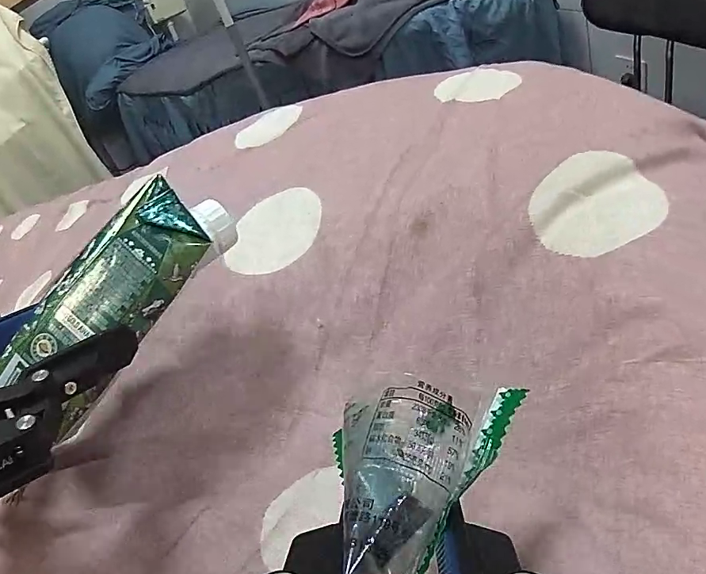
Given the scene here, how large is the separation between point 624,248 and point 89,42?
8.048 feet

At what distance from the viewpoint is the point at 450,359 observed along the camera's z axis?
0.216 metres

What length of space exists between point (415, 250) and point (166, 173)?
1.271 ft

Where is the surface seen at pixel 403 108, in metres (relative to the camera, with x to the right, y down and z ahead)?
(0.035, -0.135, 0.349)

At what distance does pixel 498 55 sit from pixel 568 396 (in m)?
0.833

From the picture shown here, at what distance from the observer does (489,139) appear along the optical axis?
10.76 inches

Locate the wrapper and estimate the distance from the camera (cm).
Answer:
(414,472), 9.1 cm

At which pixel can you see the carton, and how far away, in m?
(124, 281), 0.188 m

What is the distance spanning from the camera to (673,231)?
0.180 metres

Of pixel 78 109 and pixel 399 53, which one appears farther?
pixel 78 109

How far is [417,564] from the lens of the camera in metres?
0.083

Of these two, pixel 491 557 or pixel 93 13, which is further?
pixel 93 13

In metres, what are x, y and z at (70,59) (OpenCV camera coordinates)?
(-1.305, -1.102, 1.808)

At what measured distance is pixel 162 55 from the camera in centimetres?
189.3

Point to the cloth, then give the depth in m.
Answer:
[559,304], 0.188 m

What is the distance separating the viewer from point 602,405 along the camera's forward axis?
14.8cm

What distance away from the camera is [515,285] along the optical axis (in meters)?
0.208

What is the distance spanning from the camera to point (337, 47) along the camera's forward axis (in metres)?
0.725

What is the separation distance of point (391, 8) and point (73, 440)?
2.518 feet

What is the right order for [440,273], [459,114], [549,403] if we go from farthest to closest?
[459,114], [440,273], [549,403]
